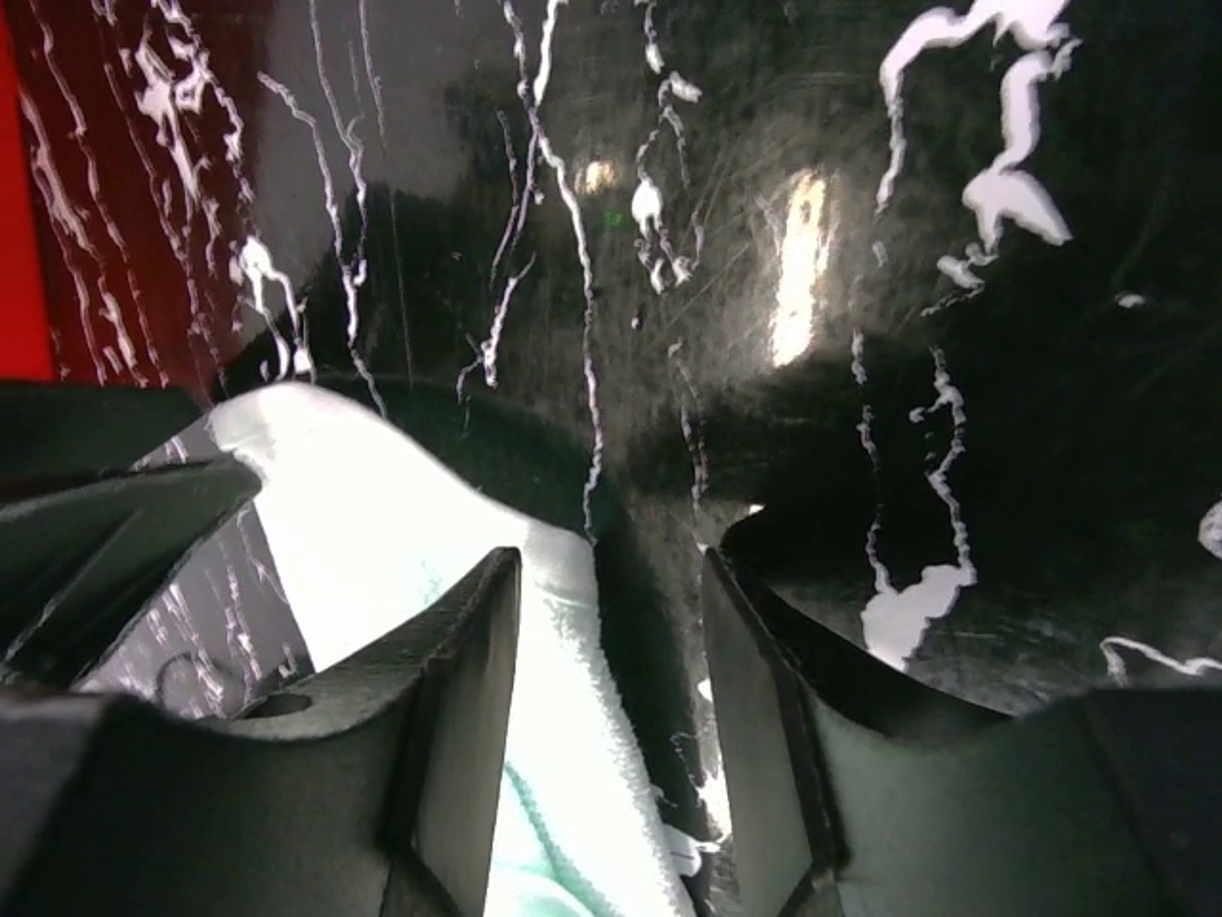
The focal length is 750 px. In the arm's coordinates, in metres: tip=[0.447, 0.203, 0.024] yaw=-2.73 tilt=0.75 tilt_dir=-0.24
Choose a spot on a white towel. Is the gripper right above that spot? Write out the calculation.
White towel: pixel (371, 526)
Where the gripper would land: (650, 534)
Offset right in the picture: about -0.099 m
Offset up in the picture: about -0.030 m
Picture right, in the arm's axes = (cos(yaw), sin(yaw)) = (cos(-2.73), sin(-2.73)) = (-0.916, -0.400)
Picture up, in the arm's axes = (-sin(yaw), cos(yaw)) = (0.400, -0.916)
Move = offset right * picture right + offset up * picture up = -0.099 * (-0.916, -0.400) + (-0.030) * (0.400, -0.916) = (0.079, 0.067) m
Goal = tip + move = (0.447, 0.203) + (0.079, 0.067) = (0.526, 0.270) m
Length of the move = sqrt(0.079^2 + 0.067^2) = 0.104 m
Lined up (within 0.02 m)? 0.104 >= 0.02, so no
